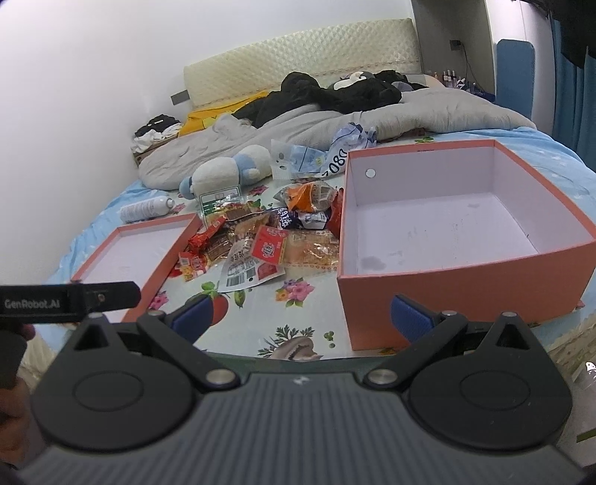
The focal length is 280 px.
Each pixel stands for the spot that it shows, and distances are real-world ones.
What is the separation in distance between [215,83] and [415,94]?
4.950 feet

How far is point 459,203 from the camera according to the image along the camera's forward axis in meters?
0.471

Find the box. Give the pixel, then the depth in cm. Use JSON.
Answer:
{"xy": [447, 294], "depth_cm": 21.6}

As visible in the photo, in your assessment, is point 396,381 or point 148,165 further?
point 148,165

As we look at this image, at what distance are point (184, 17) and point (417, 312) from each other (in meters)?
2.508

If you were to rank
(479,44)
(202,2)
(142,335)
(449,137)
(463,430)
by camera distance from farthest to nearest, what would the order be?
(202,2), (479,44), (449,137), (142,335), (463,430)

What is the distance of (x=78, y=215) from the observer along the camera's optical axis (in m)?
1.239

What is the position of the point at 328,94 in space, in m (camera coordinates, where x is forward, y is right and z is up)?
(0.952, 0.099, 0.517)

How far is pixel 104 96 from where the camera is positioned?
4.717 ft

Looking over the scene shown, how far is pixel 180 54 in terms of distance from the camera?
5.781 feet

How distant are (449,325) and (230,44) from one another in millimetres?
2304

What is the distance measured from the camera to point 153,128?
1839mm

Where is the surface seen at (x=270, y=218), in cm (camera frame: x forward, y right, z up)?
(51.3, -5.9, 2.4)

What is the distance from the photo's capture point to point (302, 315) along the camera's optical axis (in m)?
0.355

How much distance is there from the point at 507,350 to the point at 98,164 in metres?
2.020

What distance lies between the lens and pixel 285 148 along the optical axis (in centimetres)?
75.2

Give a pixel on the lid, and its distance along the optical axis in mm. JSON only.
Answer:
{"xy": [171, 257], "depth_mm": 512}

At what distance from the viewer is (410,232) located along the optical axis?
1.456 feet
